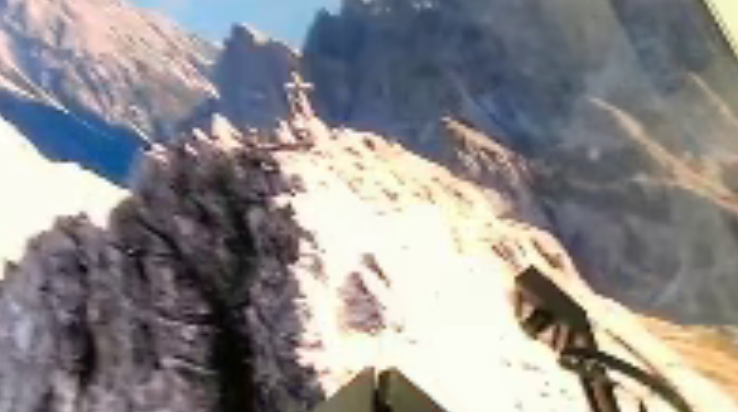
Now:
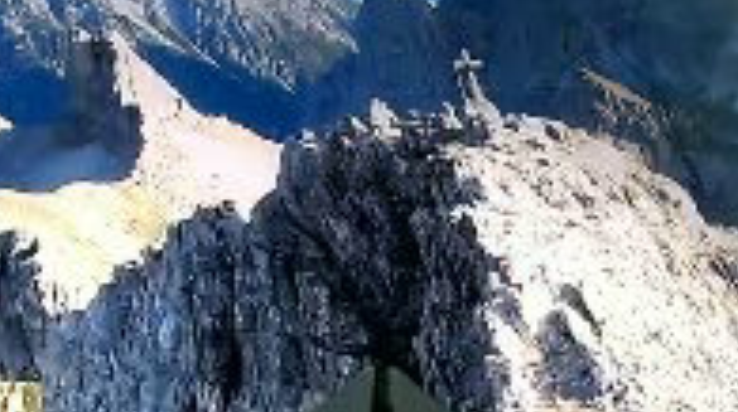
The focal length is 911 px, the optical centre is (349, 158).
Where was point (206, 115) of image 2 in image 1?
[53, 161]
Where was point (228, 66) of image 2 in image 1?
[79, 111]
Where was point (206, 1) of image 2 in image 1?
[54, 43]
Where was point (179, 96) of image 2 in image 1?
[24, 141]
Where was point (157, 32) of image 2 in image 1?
out of view
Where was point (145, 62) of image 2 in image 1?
out of view
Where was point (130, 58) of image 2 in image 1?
out of view
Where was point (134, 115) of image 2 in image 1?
out of view
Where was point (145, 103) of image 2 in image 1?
out of view
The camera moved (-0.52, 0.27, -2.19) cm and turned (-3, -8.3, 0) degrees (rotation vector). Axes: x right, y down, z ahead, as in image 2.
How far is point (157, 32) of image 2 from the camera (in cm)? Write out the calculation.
Same point in image 1: out of view, so can't triangulate
Depth ≈ 62.5 cm
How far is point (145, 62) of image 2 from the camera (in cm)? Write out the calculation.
Same point in image 1: out of view, so can't triangulate
Depth ≈ 61.2 cm
